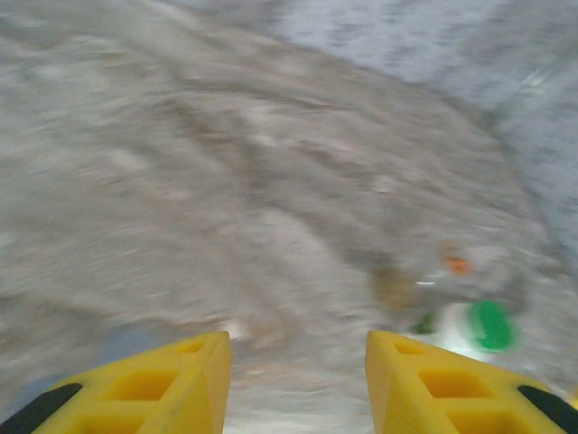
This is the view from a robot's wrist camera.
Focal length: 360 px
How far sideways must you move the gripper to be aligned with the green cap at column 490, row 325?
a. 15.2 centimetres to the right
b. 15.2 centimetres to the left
a. 15.2 centimetres to the right
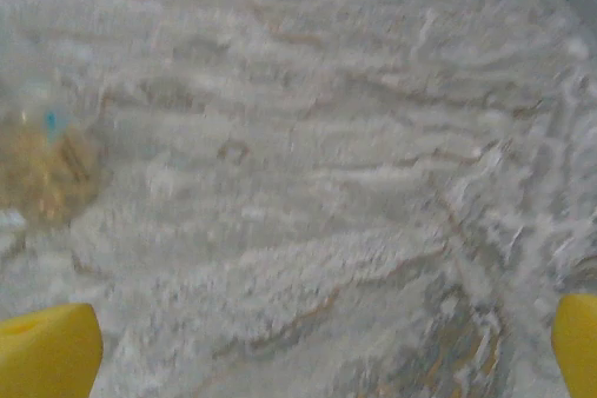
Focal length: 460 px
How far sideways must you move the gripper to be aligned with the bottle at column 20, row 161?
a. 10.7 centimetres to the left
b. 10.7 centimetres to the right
a. 10.7 centimetres to the left
